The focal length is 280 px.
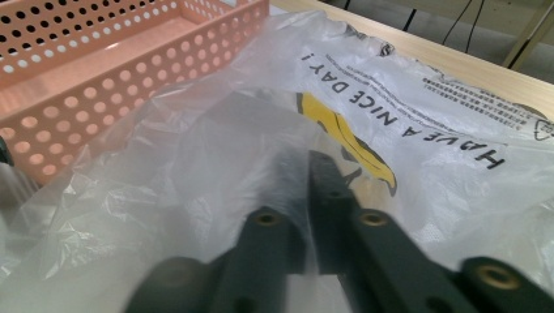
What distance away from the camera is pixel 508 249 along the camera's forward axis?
0.18m

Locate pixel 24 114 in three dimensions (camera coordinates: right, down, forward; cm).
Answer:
(-17.6, -3.0, 19.7)

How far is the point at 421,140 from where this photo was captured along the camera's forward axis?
24.4 centimetres

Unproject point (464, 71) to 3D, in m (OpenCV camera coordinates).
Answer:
(0.242, -0.110, 0.360)

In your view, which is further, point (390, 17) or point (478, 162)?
point (390, 17)

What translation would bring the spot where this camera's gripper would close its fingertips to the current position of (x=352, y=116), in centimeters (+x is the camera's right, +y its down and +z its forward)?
(6.4, -4.7, 15.8)

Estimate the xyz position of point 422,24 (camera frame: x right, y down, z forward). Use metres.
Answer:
(0.892, -0.809, 1.710)

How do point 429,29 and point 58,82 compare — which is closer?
point 58,82

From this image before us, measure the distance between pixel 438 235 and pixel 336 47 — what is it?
0.20m

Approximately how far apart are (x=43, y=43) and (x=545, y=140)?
52.1 cm

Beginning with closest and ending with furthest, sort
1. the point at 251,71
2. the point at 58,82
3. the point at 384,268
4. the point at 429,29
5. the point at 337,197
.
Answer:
1. the point at 384,268
2. the point at 337,197
3. the point at 251,71
4. the point at 58,82
5. the point at 429,29

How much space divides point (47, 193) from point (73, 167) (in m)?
0.03

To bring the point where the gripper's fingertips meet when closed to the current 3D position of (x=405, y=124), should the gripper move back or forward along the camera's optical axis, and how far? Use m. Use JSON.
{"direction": "forward", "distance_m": 0.142}

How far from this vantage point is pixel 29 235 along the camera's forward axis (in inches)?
8.72

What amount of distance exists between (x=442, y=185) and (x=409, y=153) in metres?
0.04

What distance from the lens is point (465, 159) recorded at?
225 millimetres

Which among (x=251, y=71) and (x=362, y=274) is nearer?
(x=362, y=274)

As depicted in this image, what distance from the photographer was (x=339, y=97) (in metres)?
0.28

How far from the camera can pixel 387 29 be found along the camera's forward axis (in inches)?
16.84

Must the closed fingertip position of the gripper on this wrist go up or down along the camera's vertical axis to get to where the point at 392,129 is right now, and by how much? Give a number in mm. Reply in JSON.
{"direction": "up", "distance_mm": 33}

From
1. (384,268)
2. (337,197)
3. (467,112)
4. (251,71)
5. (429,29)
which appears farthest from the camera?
(429,29)

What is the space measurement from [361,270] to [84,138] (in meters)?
0.26

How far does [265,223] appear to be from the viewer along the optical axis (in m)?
0.07

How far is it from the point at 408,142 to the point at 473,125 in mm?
53

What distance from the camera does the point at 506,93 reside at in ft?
1.09

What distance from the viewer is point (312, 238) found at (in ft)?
0.27

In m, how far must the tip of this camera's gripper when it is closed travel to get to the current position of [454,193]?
0.17
